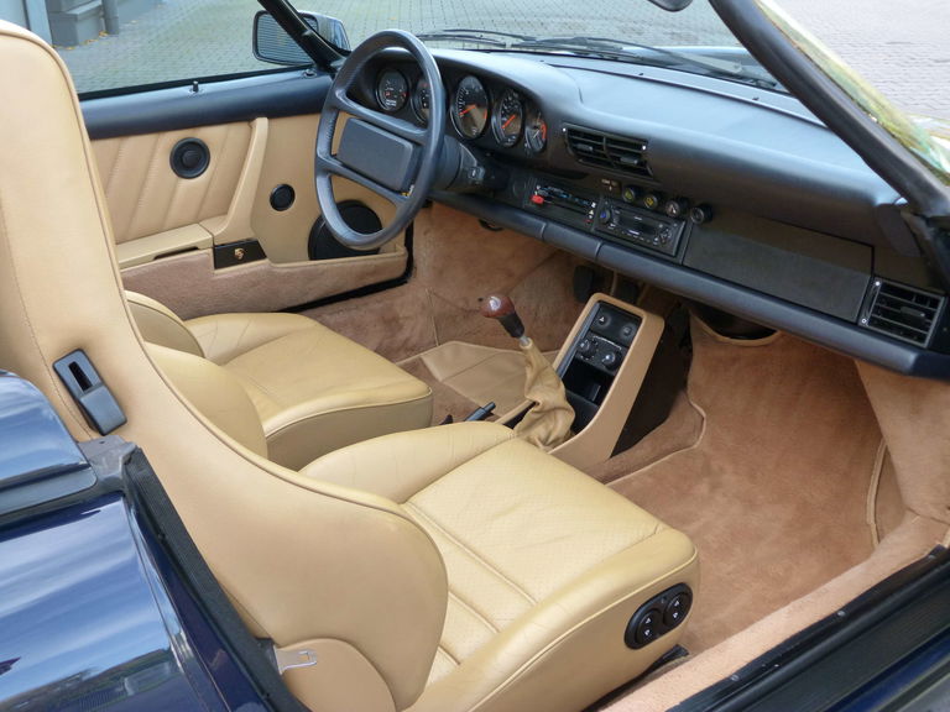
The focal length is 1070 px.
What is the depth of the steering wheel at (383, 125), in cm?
190.4
